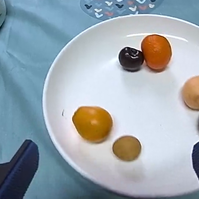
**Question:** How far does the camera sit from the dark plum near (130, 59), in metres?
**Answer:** about 0.288 metres

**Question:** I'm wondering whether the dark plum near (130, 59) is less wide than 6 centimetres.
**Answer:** yes

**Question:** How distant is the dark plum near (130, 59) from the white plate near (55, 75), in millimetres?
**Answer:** about 96 millimetres

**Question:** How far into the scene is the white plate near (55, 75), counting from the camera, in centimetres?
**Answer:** about 27.5 centimetres

